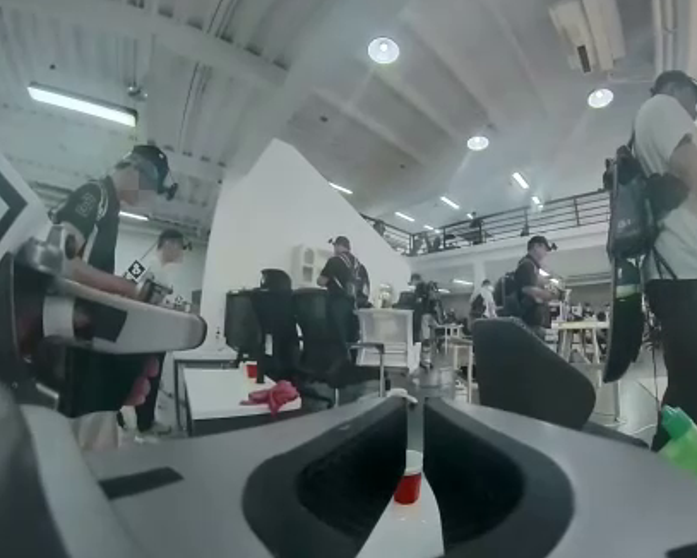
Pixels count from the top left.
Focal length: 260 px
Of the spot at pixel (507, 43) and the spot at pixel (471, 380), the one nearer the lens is the spot at pixel (471, 380).
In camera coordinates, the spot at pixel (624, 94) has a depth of 2.37m.
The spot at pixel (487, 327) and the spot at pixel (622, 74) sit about 5.80m from each other.
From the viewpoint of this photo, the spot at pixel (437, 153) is 6.50m away.
